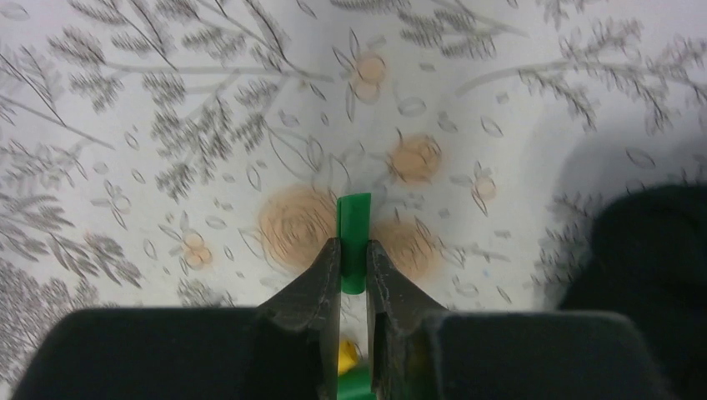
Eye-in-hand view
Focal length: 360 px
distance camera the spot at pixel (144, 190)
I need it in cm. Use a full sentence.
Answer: The depth of the spot at pixel (144, 190) is 16.0 cm.
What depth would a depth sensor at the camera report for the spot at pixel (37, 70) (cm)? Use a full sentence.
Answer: The z-distance from the camera to the spot at pixel (37, 70) is 15.3 cm.
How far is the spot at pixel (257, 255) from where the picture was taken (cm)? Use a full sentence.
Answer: Along the camera's viewing axis, the spot at pixel (257, 255) is 16.1 cm out.
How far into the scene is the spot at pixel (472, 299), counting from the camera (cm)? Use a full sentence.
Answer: The spot at pixel (472, 299) is at a depth of 15.4 cm.
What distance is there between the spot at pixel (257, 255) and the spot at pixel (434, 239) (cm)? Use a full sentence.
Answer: The distance from the spot at pixel (257, 255) to the spot at pixel (434, 239) is 7.8 cm.
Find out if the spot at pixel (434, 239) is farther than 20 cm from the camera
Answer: No
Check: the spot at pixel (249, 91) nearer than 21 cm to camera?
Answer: Yes
